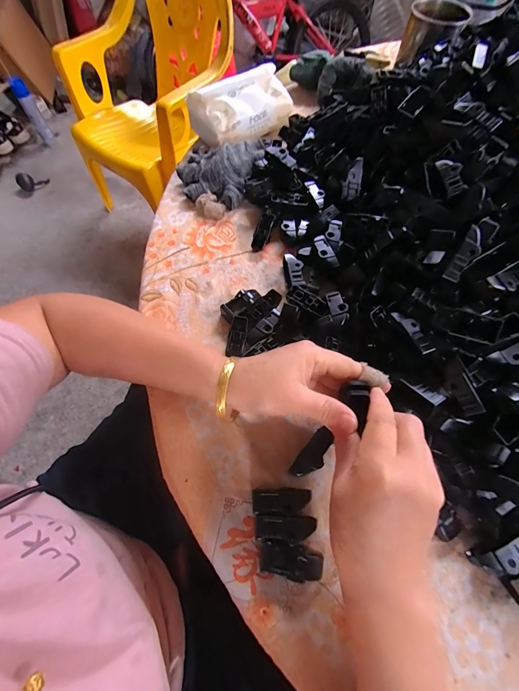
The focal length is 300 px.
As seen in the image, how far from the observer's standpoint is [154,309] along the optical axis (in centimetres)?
34.5

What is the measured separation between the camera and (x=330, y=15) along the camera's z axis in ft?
5.16

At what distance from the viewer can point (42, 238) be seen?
1.33 metres

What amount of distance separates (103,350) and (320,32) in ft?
7.25

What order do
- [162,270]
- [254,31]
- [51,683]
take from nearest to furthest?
[51,683]
[162,270]
[254,31]

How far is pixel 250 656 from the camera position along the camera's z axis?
0.38m

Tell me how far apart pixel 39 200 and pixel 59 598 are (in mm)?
1677

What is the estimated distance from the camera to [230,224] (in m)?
0.40

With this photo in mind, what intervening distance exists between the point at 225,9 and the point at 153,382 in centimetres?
125.0

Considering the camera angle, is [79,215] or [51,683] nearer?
[51,683]

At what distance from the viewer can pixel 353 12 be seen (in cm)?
157.5

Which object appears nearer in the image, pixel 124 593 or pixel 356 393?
pixel 356 393

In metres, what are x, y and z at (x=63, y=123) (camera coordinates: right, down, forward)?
(-1.040, -1.179, 1.612)

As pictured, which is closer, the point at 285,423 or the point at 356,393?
the point at 356,393

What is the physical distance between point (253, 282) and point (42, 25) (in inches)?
90.96

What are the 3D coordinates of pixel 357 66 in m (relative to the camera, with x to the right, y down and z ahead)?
(0.147, -0.420, 0.457)

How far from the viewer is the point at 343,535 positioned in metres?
0.19

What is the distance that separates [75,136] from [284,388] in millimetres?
1303

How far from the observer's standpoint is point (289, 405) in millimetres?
230

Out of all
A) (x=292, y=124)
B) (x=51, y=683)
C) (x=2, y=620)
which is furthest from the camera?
(x=292, y=124)

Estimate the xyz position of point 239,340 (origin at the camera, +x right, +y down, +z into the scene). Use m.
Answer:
(-0.020, -0.005, 0.315)

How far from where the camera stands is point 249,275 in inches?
14.47

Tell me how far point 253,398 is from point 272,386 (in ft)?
0.06
